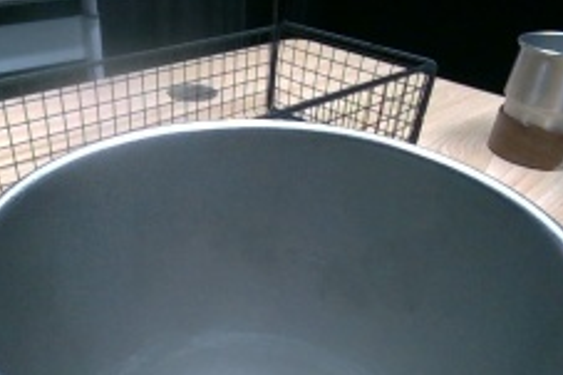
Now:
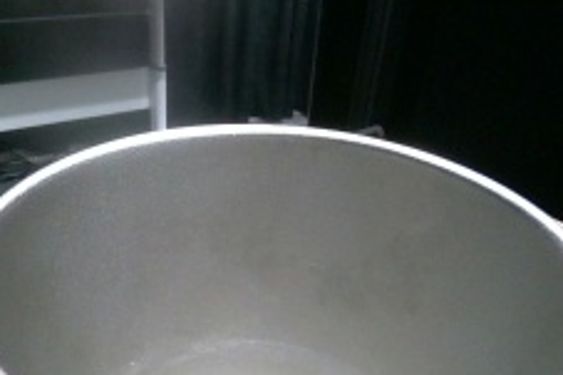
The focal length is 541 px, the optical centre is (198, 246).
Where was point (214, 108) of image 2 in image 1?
[152, 59]
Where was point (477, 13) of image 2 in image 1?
out of view
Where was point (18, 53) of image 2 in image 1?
out of view
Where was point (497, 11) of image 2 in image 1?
out of view
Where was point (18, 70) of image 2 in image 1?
out of view
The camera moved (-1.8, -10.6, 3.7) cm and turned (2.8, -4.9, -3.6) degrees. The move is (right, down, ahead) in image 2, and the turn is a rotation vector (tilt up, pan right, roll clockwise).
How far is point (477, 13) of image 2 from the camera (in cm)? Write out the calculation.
Match in image 1: out of view, so can't triangulate
Depth: about 124.5 cm
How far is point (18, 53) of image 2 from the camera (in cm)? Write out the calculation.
Match in image 1: out of view, so can't triangulate
Depth: about 181.6 cm
